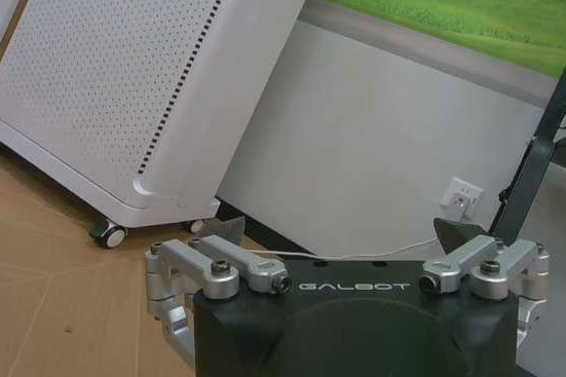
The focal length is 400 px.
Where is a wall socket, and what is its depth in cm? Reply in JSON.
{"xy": [461, 197], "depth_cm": 103.8}
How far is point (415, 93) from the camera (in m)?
1.141
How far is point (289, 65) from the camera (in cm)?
127.6
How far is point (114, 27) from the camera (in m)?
0.871
